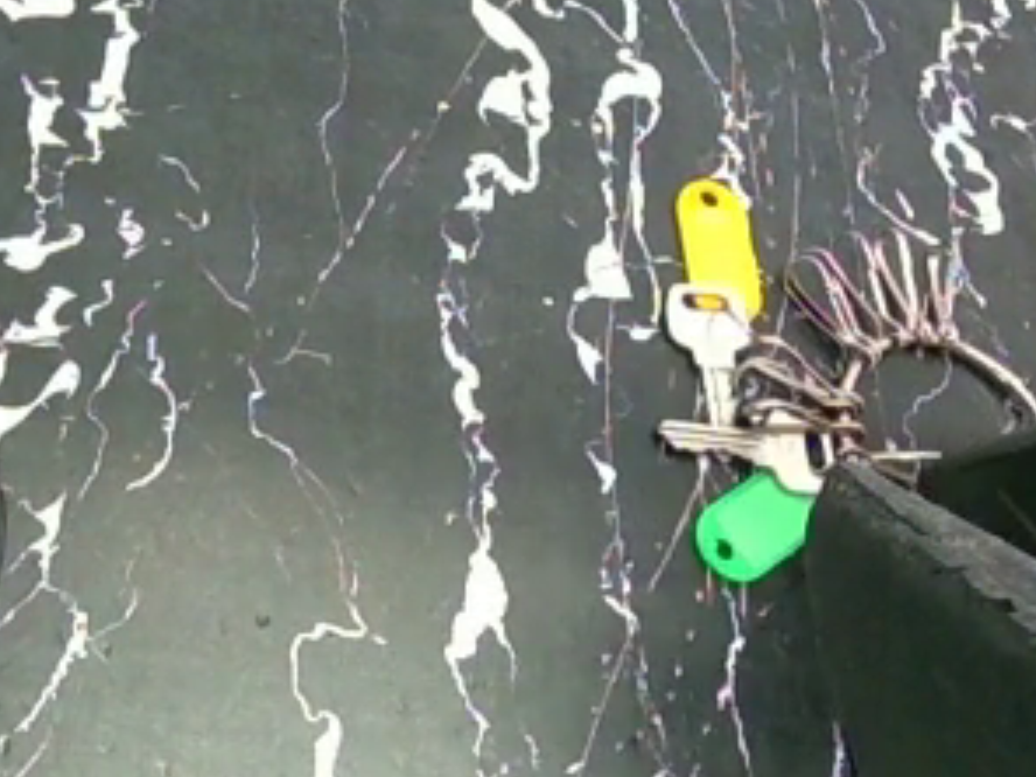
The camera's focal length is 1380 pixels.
A caption banner slides in from one edge of the photo. From which edge, bottom or top, must it come to cover the green key located at <754, 526> before the yellow key located at <712, 218>?
bottom
For someone standing behind the camera and looking the same way, is the yellow key located at <712, 218> to their right or left?
right
If air were blown at the green key located at <754, 526> from the photo's middle outward, which way would the green key located at <754, 526> be pushed, right or left?
right
